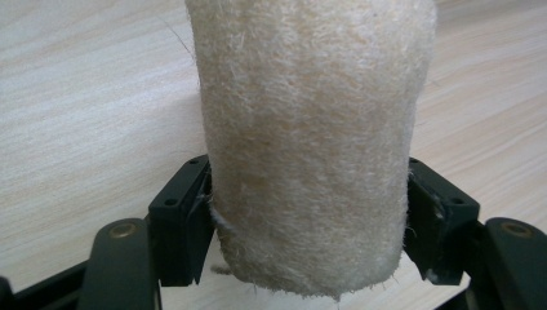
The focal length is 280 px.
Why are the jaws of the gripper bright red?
They are not red; they are black.
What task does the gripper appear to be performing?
Grasping a fuzzy, soft-looking object.
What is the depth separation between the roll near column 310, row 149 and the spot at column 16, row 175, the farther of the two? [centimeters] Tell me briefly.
7cm.
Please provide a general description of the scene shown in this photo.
A fuzzy, cream-coloured object, which looks like a roll of fabric or a paint roller cover, sits between the two black jaws of a gripper. Behind it is a pale surface with a wood-grain pattern. A few loose fibres stick out from the object's edges.
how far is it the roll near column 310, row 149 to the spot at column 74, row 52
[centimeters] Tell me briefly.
Just about 13cm.
